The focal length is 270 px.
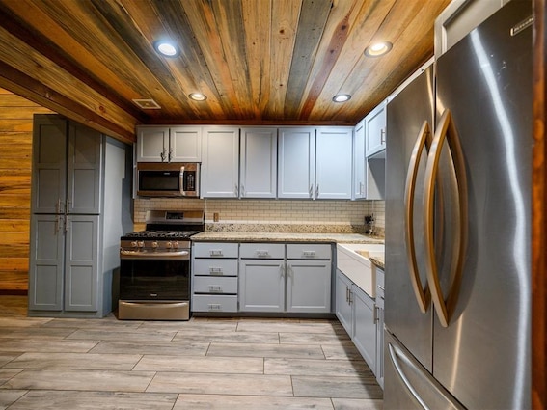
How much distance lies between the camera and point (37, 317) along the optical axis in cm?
288

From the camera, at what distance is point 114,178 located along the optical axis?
316 centimetres

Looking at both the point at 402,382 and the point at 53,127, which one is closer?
the point at 402,382

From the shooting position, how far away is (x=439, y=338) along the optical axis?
36.4 inches

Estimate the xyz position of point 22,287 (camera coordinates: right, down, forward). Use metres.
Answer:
(-3.40, 1.12, 3.50)

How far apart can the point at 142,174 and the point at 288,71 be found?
2106 mm

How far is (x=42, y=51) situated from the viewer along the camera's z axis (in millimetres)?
1846

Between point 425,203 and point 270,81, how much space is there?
1.94m

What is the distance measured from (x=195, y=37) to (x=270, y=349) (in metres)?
2.49

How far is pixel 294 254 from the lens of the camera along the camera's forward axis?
9.91 ft

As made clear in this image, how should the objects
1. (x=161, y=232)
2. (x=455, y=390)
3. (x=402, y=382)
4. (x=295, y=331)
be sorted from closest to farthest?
1. (x=455, y=390)
2. (x=402, y=382)
3. (x=295, y=331)
4. (x=161, y=232)

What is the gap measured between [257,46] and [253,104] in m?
1.10

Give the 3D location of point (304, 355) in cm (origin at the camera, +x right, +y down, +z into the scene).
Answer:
(25, 127, 230)

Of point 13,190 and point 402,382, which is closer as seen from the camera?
point 402,382

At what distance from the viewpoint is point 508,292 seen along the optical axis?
0.68 metres

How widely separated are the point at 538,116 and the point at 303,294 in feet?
9.18

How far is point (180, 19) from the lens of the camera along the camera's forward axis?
5.16ft

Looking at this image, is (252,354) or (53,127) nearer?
(252,354)

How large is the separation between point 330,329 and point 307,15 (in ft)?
8.88

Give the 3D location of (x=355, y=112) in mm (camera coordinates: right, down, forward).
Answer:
(949, -1084, 3215)

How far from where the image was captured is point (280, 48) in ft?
6.16

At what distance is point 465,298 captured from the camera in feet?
2.64

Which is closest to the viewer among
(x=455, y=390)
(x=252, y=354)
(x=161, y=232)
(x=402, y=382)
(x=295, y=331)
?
(x=455, y=390)
